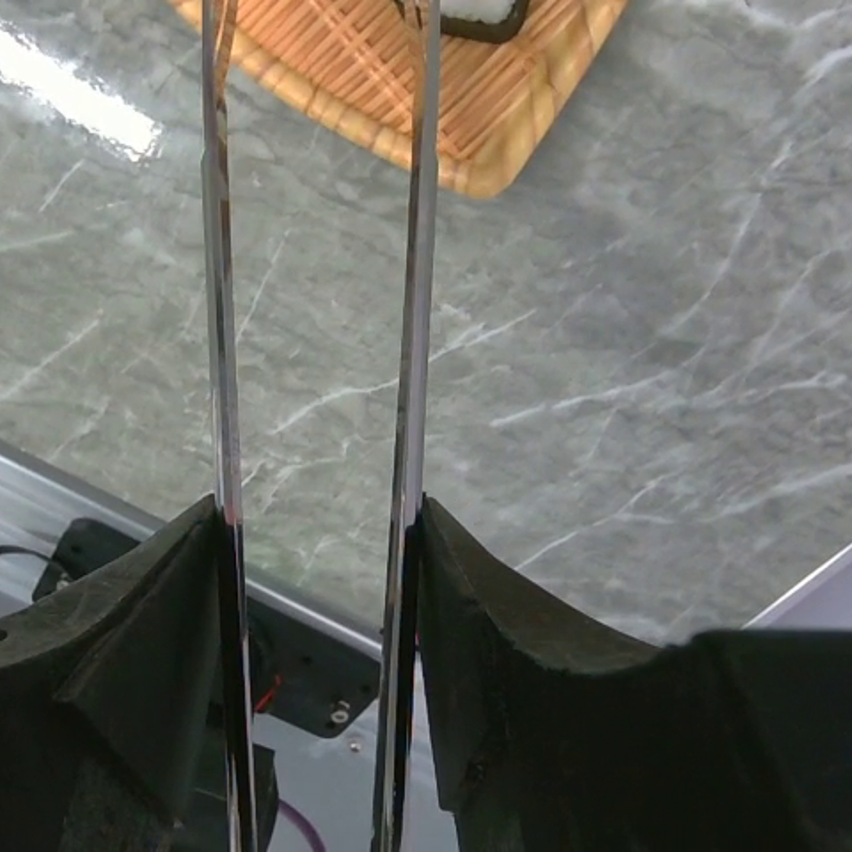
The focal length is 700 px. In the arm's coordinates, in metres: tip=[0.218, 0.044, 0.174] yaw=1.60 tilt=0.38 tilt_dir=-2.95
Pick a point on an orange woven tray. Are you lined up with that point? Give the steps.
Orange woven tray: pixel (332, 57)
Spot straight below the gripper: (361, 277)
Error right in the picture ~ -0.010 m
Error up in the picture ~ 0.083 m
Picture right, in the arm's axes = (cos(yaw), sin(yaw)) = (cos(1.60), sin(1.60)) = (-0.029, 1.000)
Picture up, in the arm's axes = (-sin(yaw), cos(yaw)) = (-1.000, -0.029)
Move = error right * picture right + error up * picture up = -0.010 * (-0.029, 1.000) + 0.083 * (-1.000, -0.029) = (-0.083, -0.012) m
New position = tip + move = (0.218, 0.044) + (-0.083, -0.012) = (0.135, 0.032) m
Distance to move = sqrt((-0.083)**2 + (-0.012)**2) = 0.084 m
Lined up (within 0.02 m)? 0.084 >= 0.02, so no
